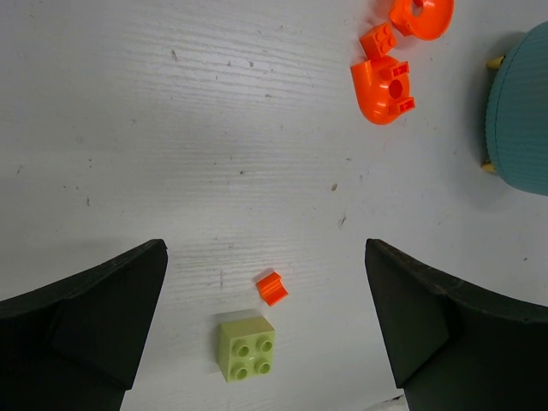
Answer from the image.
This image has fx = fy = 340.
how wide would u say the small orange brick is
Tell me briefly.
It measures about 21 mm.
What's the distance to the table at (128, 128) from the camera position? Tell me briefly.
Around 172 mm.
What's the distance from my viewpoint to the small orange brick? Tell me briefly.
It's about 214 mm away.
